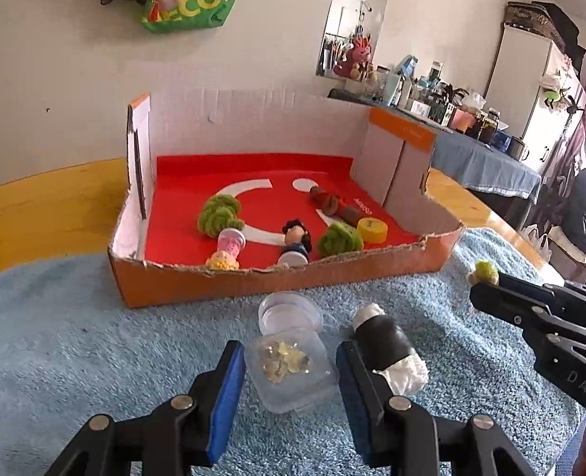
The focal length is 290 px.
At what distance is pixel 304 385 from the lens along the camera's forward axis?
0.103 m

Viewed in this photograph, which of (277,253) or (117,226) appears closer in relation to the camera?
(117,226)

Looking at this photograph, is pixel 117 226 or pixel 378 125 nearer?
pixel 117 226

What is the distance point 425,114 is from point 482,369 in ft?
4.552

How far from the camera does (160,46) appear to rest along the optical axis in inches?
34.41

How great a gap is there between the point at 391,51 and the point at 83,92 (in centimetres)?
145.5

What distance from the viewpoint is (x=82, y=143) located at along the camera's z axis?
3.107 feet

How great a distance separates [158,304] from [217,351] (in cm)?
5.4

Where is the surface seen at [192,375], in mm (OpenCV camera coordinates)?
(-57, 76, 142)

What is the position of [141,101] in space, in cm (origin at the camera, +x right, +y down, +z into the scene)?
(-13.8, -13.1, 22.1)

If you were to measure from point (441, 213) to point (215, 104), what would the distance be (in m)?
0.273

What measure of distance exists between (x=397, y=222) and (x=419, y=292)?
11.1 centimetres

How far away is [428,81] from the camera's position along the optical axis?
1.289 meters

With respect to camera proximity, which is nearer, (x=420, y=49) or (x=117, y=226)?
(x=117, y=226)

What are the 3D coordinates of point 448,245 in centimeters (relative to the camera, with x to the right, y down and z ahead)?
(13.9, 0.4, 23.4)

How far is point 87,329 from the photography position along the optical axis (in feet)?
0.479

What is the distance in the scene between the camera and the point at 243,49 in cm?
101.7

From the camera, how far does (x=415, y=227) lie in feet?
0.968

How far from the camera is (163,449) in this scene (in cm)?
5.0

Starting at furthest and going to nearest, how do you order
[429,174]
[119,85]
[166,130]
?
[119,85], [429,174], [166,130]

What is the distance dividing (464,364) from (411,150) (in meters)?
0.226

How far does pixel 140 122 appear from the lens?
22.6 cm

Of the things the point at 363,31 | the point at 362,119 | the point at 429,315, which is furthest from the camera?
the point at 363,31
